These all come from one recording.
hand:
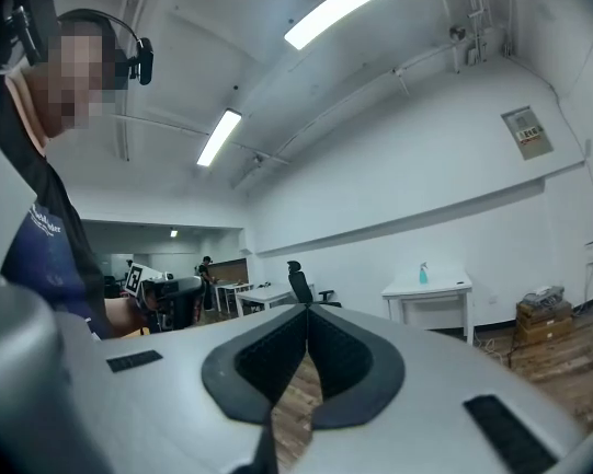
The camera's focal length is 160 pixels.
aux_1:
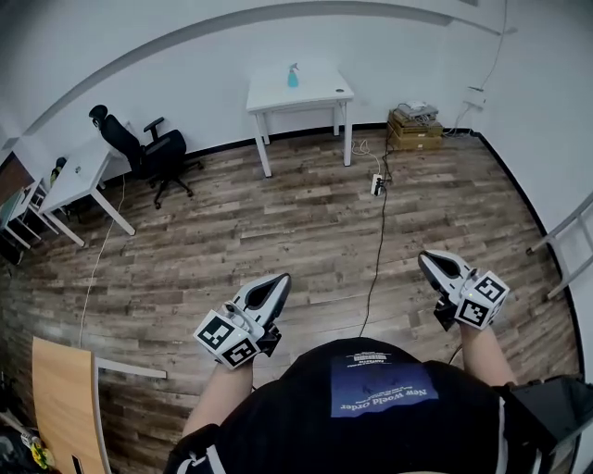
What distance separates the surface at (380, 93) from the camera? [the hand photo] approx. 1.59 m
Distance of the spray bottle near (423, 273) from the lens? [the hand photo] approx. 1.37 m
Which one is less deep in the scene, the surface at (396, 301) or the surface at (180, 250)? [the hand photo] the surface at (396, 301)
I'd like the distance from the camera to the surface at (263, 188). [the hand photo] approx. 3.65 m
